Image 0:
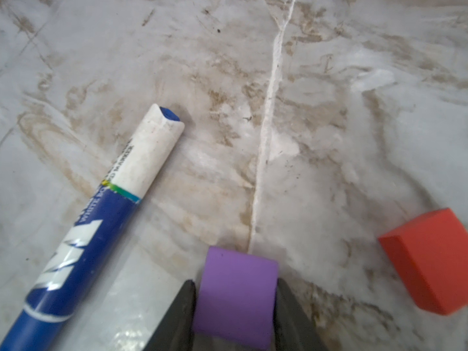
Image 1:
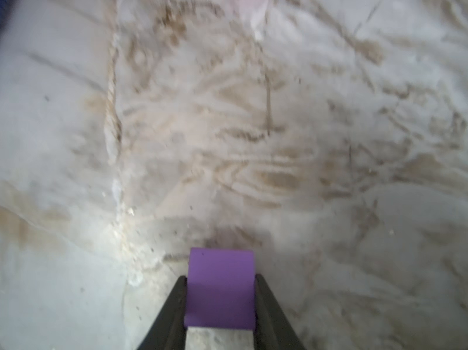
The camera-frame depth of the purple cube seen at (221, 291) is 3.2 in.
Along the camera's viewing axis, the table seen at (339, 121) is 5.0 in out.
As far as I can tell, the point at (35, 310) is 4.0 in from the camera.
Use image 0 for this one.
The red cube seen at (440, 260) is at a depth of 3.5 in.
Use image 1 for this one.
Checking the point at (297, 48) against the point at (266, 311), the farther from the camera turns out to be the point at (297, 48).
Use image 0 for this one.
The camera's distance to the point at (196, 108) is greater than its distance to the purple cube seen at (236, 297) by 1.8 in.
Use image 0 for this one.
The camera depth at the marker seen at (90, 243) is 3.6 in.
